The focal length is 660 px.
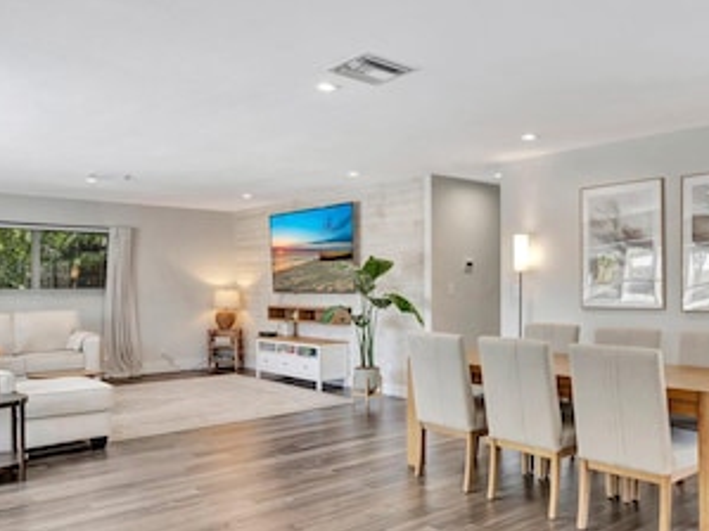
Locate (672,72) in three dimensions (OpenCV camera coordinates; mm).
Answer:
(1698, -1020, 3407)

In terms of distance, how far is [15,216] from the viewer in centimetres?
868

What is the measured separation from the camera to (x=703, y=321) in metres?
4.50

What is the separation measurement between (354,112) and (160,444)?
9.69 feet

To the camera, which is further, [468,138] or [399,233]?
[399,233]

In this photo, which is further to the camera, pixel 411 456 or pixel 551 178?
pixel 551 178

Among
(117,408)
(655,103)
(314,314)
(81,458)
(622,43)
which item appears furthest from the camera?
(314,314)

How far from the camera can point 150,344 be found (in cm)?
957

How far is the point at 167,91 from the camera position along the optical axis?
13.1 ft

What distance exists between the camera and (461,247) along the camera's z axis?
7168 millimetres

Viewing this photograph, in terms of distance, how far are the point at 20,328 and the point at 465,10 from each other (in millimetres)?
7108

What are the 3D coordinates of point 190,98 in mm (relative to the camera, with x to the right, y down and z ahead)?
(-964, -1001, 4132)

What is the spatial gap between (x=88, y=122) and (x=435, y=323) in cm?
379

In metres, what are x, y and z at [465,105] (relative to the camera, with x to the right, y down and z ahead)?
(0.72, -1.00, 4.14)

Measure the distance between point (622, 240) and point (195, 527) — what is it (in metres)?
3.64

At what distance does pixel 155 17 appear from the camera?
2906 millimetres

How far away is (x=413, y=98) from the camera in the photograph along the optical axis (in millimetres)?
4014

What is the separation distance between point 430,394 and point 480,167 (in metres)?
2.91

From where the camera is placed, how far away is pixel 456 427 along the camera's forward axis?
3.98m

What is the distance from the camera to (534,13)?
2731mm

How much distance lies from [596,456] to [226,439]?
10.2ft

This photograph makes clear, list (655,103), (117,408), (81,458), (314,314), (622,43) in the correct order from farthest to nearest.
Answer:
(314,314), (117,408), (81,458), (655,103), (622,43)

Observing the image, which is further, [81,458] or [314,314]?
[314,314]
